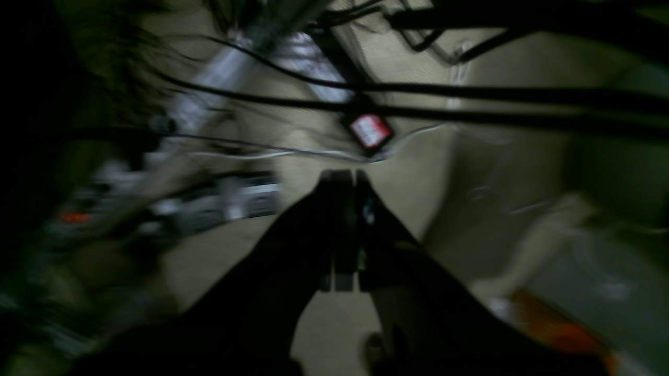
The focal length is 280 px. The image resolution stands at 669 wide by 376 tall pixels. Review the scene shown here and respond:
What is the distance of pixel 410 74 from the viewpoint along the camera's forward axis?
0.324 metres

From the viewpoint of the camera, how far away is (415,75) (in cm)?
32.5
